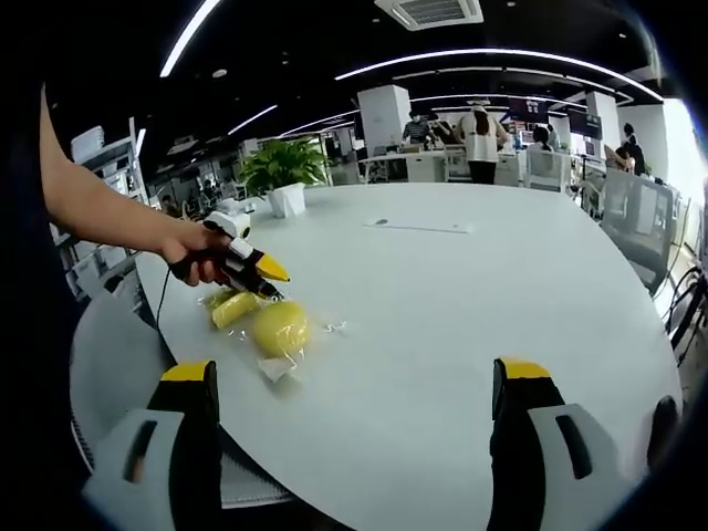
Depth reading at the longer block seen at (232,309)? Answer: ~350 mm
What is the direct line distance between the spot at pixel (547,340) and the round block seen at (280,328)? Answer: ~337 mm
I'm wondering how far the longer block seen at (232,309) is from the spot at pixel (242,177). Answer: ~676 mm
From this vantage point, how far off is the spot at pixel (210,188)? Answer: ~5470 mm
If you measured from the camera, would the round block seen at (280,328) or the spot at pixel (386,108) be closer? Answer: the round block seen at (280,328)
